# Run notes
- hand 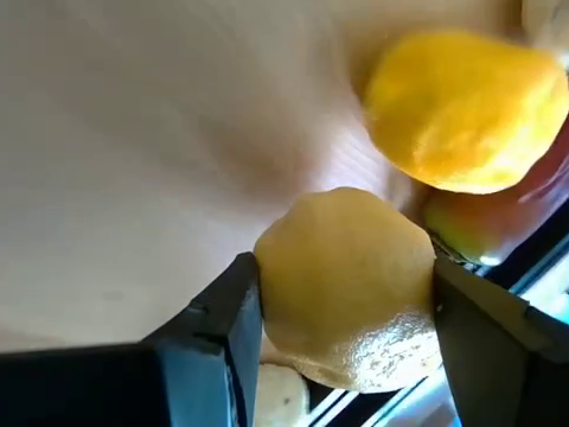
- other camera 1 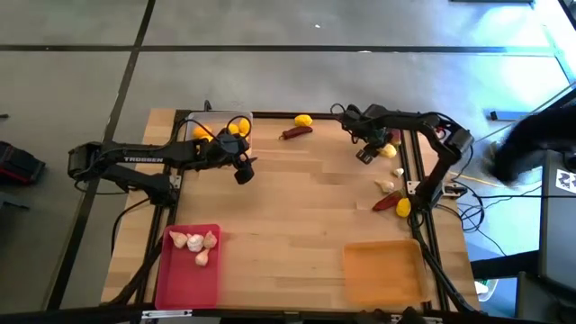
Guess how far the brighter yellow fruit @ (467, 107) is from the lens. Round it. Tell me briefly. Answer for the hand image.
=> 10 centimeters, roughly.
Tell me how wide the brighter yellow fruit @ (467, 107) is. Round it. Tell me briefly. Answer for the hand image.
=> Around 6 centimeters, I'd say.
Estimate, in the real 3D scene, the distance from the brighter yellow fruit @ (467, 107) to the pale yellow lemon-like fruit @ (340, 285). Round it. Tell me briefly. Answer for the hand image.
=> approx 6 centimeters
